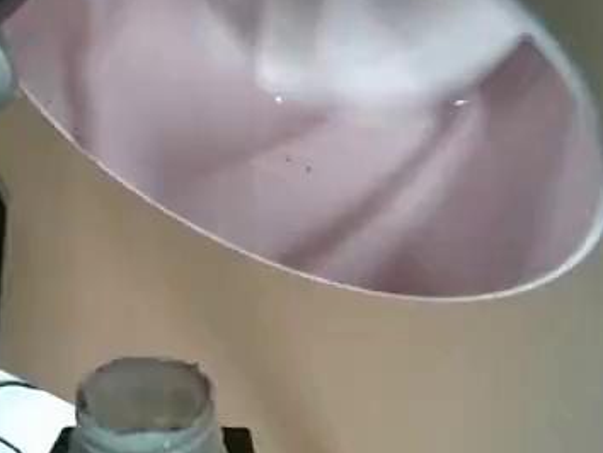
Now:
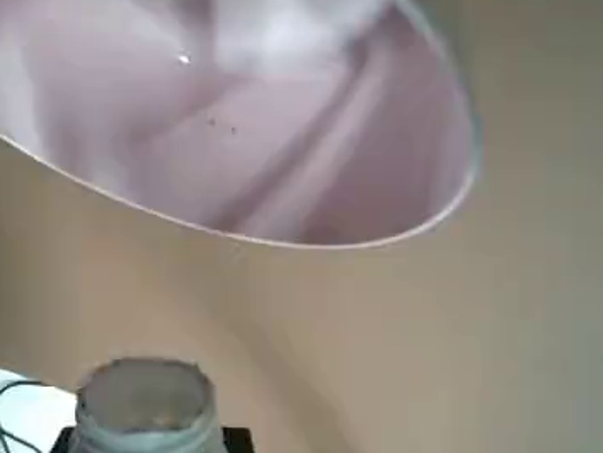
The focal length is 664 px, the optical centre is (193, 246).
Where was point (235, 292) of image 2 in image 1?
[246, 320]
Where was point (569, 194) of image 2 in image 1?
[596, 265]
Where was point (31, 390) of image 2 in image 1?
[19, 392]
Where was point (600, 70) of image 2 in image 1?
out of view
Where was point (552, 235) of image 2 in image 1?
[573, 303]
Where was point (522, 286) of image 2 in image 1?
[536, 349]
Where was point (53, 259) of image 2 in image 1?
[65, 266]
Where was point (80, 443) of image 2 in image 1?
on the gripper
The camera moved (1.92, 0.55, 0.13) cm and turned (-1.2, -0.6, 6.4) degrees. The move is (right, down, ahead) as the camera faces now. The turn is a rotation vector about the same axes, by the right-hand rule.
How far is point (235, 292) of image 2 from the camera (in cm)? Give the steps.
In image 1: (246, 320)
Lens distortion: small
With the camera's turn undone = (246, 320) rotated by (1.2, 0.6, -6.4) degrees = (260, 299)
Shift in x = 260 − 235 = 25 px
Pixels from centre = 260 − 193 = 67 px
Depth = (focal length × move right − pixels from centre × move ahead) ÷ shift = (664 × 1.92 − 67 × 0.13) ÷ 25 = (1274.88 − 8.71) ÷ 25 = 1266.17 ÷ 25 = 50.6 cm
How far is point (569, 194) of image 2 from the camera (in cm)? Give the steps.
In image 1: (596, 265)
Lens distortion: small
With the camera's turn undone = (596, 265) rotated by (1.2, 0.6, -6.4) degrees = (605, 205)
Shift in x = 605 − 569 = 36 px
Pixels from centre = 605 − 193 = 412 px
Depth = (focal length × move right − pixels from centre × move ahead) ÷ shift = (664 × 1.92 − 412 × 0.13) ÷ 36 = (1274.88 − 53.56) ÷ 36 = 1221.32 ÷ 36 = 33.9 cm
